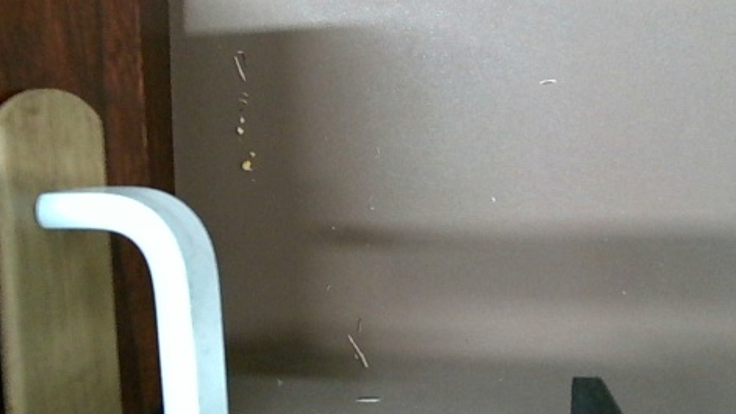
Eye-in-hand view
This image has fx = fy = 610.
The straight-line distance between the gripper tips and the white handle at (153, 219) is 8 cm.
